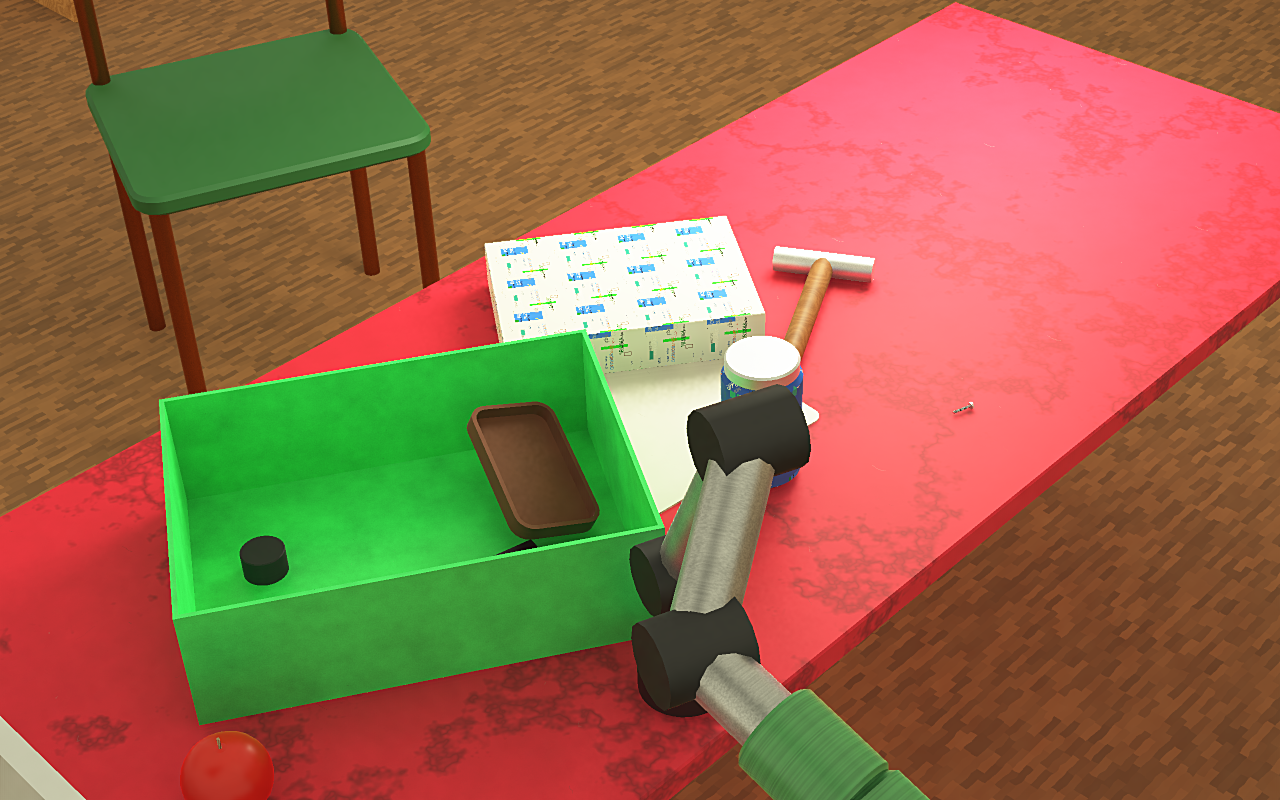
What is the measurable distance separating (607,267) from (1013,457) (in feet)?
1.578

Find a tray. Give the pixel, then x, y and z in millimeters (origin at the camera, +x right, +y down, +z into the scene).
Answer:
(532, 470), at (-100, 65, 1702)

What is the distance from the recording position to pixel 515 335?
1.864 m

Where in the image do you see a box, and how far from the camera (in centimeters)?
(629, 291), 192.2 centimeters

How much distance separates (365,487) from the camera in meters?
1.753

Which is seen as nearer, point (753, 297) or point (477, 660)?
point (477, 660)

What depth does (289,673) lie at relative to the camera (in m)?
1.508

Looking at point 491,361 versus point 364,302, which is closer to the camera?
point 491,361

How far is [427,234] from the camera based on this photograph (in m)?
2.764

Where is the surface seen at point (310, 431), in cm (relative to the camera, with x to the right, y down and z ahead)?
(-31.1, 3.0, 173.5)

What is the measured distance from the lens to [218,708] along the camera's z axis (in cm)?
151.1

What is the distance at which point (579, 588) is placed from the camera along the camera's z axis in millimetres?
1531

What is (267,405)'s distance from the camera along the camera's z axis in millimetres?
1706

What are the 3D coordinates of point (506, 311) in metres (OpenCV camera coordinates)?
(-0.138, -0.092, 1.899)

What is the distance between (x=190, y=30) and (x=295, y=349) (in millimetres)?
1300

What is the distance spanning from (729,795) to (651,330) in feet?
2.237

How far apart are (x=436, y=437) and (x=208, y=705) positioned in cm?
37.8

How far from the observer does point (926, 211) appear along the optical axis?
213.5cm

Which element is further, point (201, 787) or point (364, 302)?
point (364, 302)
